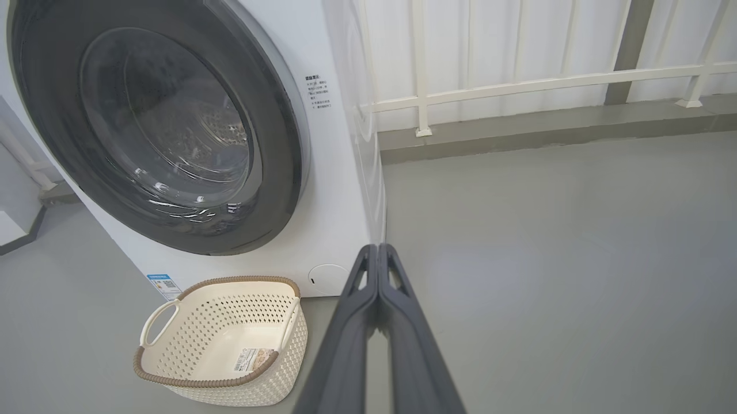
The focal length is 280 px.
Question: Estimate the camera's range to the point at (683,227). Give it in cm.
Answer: Around 60.9 cm.

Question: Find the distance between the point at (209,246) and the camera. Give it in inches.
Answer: Around 20.4 in.

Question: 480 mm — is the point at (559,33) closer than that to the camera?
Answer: No.

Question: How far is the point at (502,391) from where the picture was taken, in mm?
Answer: Around 418 mm.

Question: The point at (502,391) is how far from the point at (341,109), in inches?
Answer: Around 18.9 in.

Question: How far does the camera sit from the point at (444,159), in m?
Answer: Around 1.115 m.

